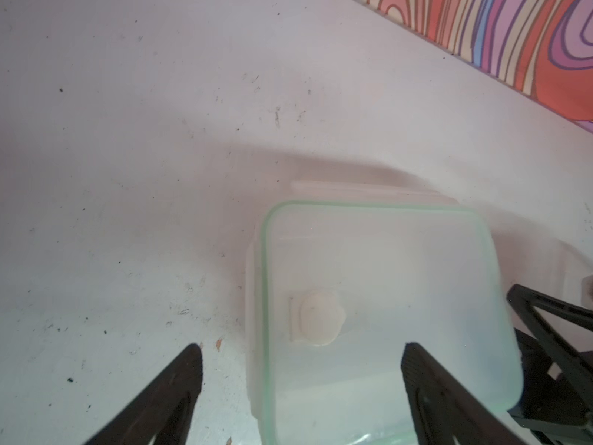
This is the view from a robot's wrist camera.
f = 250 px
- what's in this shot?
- A frosted, pale green-rimmed box-like container sits on a scuffed white surface, with dark gripper fingers at the bottom edge and a colorful patterned item in the top right corner.
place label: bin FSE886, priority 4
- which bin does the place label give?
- The label gives bin FSE886.
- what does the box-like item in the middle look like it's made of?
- Translucent plastic
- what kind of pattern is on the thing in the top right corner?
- It has wavy, swirling stripes in orange, pink, purple and other colors.
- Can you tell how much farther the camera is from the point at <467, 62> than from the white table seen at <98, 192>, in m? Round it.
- 0.22 metres.
